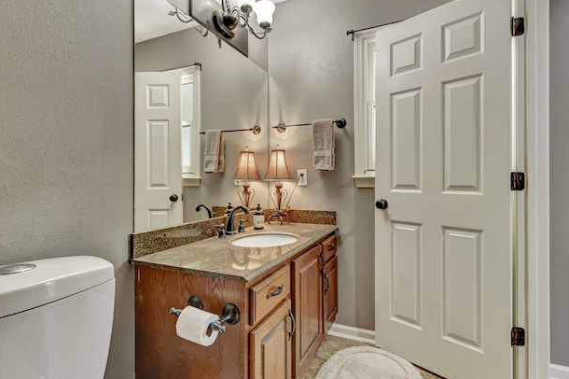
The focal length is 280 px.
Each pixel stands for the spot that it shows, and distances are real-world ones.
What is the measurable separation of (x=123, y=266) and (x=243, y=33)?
1.76m

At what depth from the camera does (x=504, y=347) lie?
1433mm

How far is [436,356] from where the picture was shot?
1.64 metres

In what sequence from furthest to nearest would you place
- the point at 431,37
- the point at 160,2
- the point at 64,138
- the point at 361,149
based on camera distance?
1. the point at 361,149
2. the point at 431,37
3. the point at 160,2
4. the point at 64,138

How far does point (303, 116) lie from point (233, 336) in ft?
5.49

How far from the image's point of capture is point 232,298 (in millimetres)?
1006

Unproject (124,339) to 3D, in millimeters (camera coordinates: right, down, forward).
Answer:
(-651, 610, 1137)

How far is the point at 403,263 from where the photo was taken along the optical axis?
1.77 meters

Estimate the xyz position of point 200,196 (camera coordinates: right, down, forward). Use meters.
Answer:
(-0.49, 0.04, 1.63)

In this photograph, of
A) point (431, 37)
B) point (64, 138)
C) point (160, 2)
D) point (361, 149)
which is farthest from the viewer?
point (361, 149)

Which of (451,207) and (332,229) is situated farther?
(332,229)

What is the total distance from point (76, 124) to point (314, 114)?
1.57m

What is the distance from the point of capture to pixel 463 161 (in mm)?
1540

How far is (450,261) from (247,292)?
4.03ft

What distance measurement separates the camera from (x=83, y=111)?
101 cm

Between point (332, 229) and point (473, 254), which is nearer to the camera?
point (473, 254)

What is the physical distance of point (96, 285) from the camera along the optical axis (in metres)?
0.82

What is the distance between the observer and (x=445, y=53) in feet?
5.22

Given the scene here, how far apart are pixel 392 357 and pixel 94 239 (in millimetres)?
1816

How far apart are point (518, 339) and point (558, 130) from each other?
1187mm

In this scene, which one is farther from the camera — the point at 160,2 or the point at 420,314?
the point at 420,314

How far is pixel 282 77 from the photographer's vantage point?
7.54 feet

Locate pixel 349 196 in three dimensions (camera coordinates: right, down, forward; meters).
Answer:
(0.48, 0.05, 2.07)
